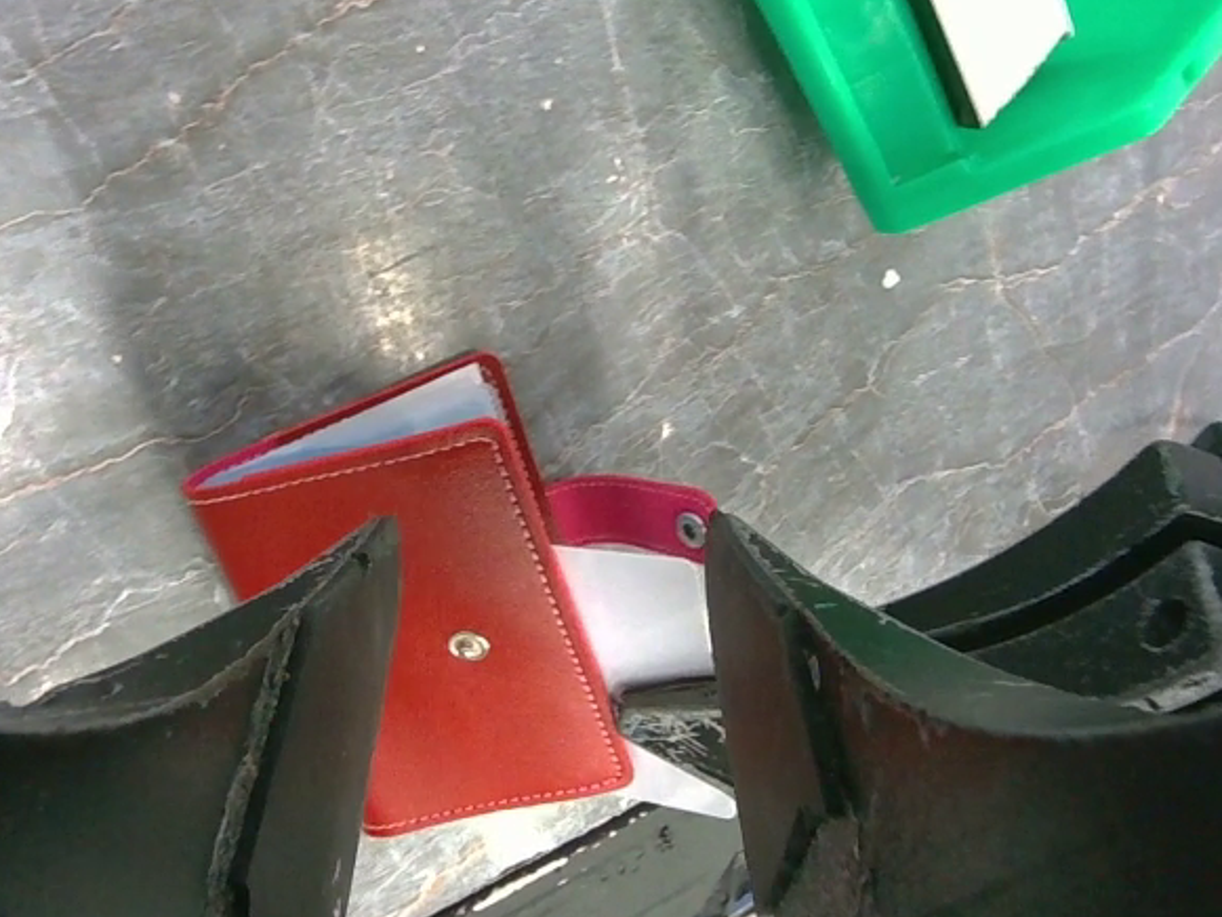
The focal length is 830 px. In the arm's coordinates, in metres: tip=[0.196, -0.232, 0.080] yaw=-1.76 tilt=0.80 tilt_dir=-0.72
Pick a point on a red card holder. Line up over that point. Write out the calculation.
Red card holder: pixel (495, 724)
Spot straight below the gripper: (506, 514)
Gap right in the image ≈ 0.003 m
Gap up in the image ≈ -0.057 m
Image right, in the arm's axes = (cos(yaw), sin(yaw)) = (cos(-1.76), sin(-1.76)) = (-0.188, -0.982)
Image up, in the arm's axes = (-sin(yaw), cos(yaw)) = (0.982, -0.188)
Move = gap right · image right + gap up · image up = 0.003 · (-0.188, -0.982) + (-0.057) · (0.982, -0.188) = (-0.057, 0.008) m
Goal = tip + move = (0.196, -0.232) + (-0.057, 0.008) = (0.139, -0.224) m
Length of the move = √((-0.057)² + 0.008²) = 0.058 m
Lined up before moving (within 0.02 m)? 0.058 ≥ 0.02, so no
